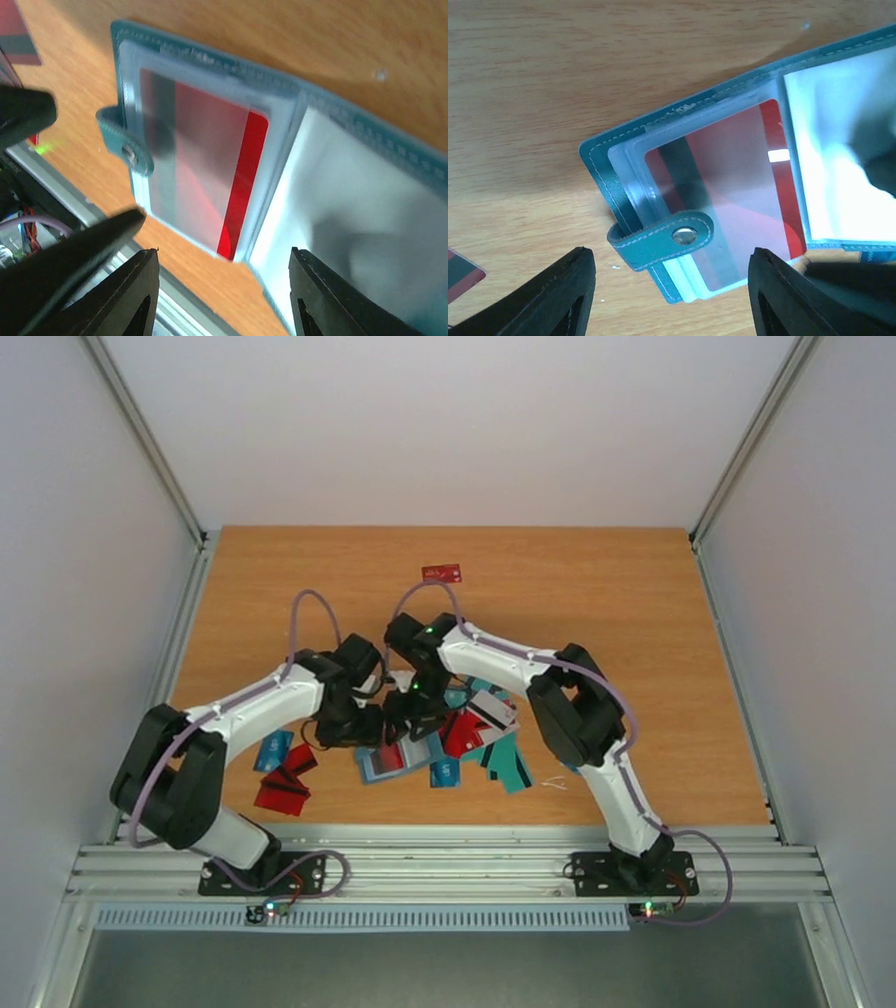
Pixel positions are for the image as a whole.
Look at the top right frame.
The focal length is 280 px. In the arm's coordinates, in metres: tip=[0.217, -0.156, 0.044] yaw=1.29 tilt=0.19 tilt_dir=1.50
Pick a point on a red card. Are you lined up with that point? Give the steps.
Red card: pixel (728, 175)
Spot straight below the gripper: (666, 241)
Error right in the image ≈ 0.027 m
Error up in the image ≈ 0.022 m
Image right, in the arm's axes = (cos(yaw), sin(yaw)) = (cos(1.29), sin(1.29)) = (0.277, 0.961)
Image up, in the arm's axes = (-sin(yaw), cos(yaw)) = (-0.961, 0.277)
Move = error right * image right + error up * image up = 0.027 * (0.277, 0.961) + 0.022 * (-0.961, 0.277) = (-0.014, 0.032) m
New position = tip + move = (0.217, -0.156) + (-0.014, 0.032) = (0.203, -0.124) m
Distance to move = sqrt((-0.014)^2 + 0.032^2) = 0.035 m
Lined up (within 0.02 m)? 0.035 >= 0.02, so no
